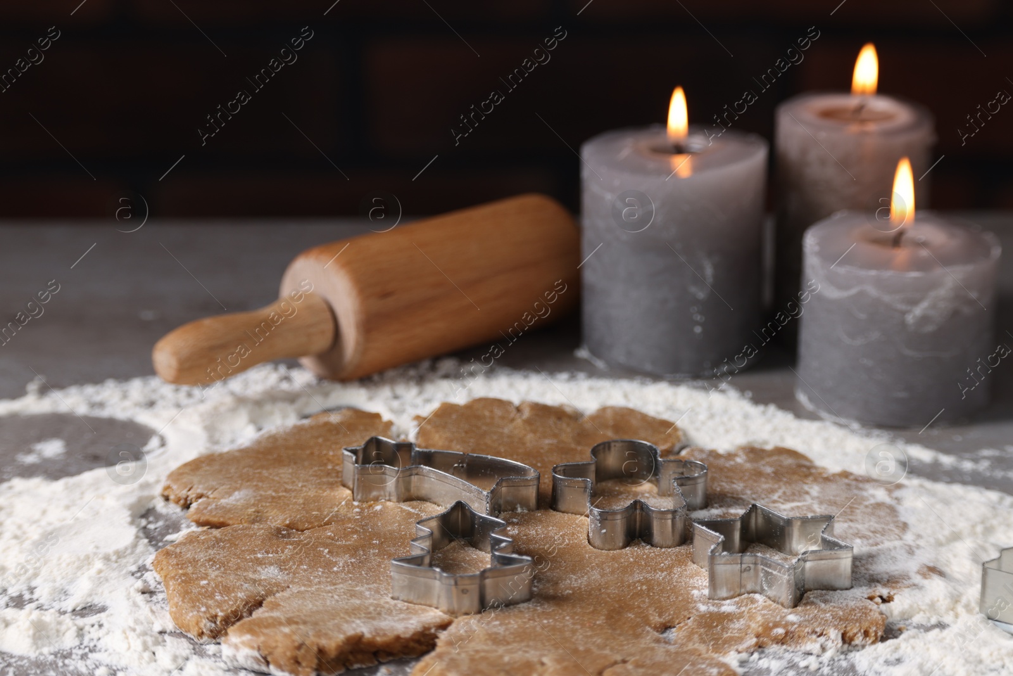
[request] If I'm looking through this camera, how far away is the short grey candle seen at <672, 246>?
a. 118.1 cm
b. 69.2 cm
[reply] b. 69.2 cm
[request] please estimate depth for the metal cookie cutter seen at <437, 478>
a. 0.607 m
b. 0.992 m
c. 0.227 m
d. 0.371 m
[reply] a. 0.607 m
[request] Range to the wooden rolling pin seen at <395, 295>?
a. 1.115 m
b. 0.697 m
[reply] b. 0.697 m
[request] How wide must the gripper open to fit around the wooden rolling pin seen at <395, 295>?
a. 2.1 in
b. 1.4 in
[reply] a. 2.1 in
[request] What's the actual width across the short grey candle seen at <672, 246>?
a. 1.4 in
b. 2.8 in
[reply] b. 2.8 in
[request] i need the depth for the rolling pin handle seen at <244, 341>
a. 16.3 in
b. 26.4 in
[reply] b. 26.4 in
